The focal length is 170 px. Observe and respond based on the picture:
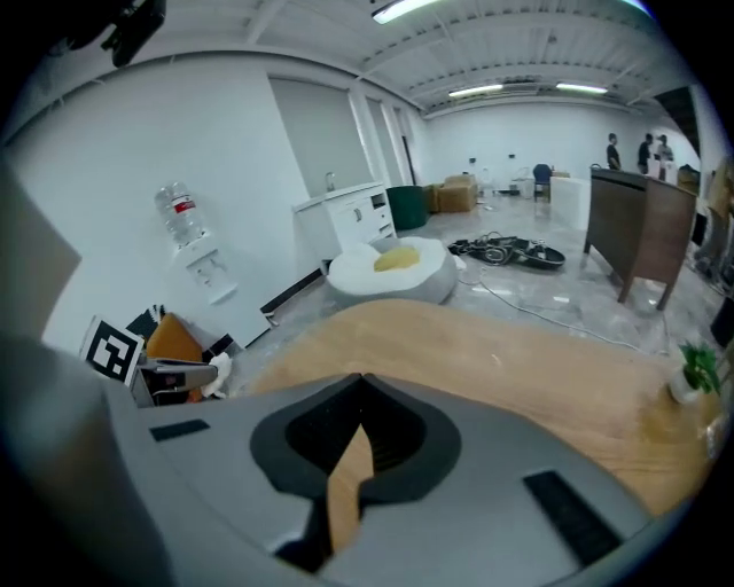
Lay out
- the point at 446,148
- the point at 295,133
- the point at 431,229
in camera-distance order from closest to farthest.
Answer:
1. the point at 295,133
2. the point at 431,229
3. the point at 446,148

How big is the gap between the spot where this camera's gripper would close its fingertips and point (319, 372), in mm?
231

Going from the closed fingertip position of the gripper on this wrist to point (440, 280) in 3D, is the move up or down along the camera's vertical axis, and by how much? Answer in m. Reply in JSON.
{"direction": "up", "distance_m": 0.098}

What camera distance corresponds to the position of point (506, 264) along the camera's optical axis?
3.726 feet

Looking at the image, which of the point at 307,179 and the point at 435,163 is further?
the point at 435,163

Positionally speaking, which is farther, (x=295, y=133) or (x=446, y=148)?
(x=446, y=148)

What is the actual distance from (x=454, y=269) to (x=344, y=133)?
2.549m

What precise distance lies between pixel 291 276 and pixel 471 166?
18.172 ft

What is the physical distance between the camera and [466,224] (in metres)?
2.217

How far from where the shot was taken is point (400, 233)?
2.547m

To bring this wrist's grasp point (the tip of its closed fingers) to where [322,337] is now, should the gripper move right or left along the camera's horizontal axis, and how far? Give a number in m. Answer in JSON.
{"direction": "left", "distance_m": 0.089}

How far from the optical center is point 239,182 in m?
1.142

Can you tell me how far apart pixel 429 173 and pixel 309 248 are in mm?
4266

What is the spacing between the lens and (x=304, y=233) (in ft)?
5.612

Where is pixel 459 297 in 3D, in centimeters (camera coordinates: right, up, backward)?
(59.5, -5.9, -101.0)

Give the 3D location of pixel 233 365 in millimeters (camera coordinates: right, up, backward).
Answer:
(-957, -561, -1016)

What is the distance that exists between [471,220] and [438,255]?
1.867 meters

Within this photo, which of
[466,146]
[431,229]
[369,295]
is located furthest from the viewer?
[466,146]

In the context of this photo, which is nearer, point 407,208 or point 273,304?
point 273,304

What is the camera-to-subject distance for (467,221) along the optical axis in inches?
90.18

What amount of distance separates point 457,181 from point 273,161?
324.6cm

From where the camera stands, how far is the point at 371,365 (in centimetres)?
28.3

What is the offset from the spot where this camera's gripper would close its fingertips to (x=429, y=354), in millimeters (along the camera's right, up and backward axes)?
(114, -58, -160)

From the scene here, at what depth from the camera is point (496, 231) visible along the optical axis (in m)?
1.757

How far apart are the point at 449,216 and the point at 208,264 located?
11.002 feet

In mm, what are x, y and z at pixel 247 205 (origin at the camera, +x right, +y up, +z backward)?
(-1019, 713, -1241)

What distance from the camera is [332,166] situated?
1.976 m
